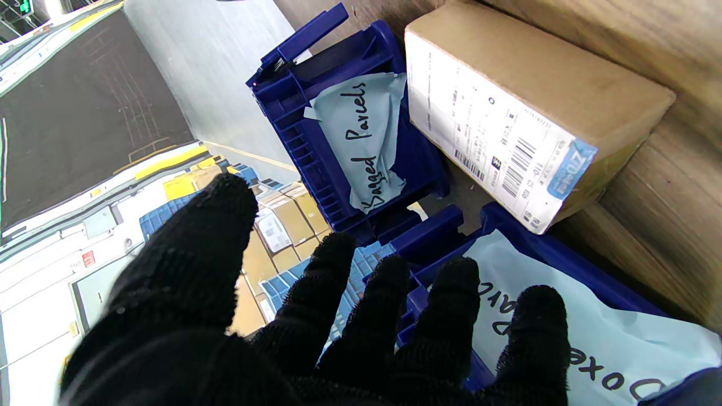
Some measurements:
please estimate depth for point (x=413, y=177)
32.6 centimeters.
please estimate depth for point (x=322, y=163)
29.5 centimeters.
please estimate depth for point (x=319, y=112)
28.3 centimeters.
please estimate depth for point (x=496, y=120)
15.8 centimeters.
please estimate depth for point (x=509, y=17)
17.0 centimeters.
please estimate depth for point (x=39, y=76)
76.3 centimeters.
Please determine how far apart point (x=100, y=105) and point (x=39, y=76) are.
22.3 centimeters.
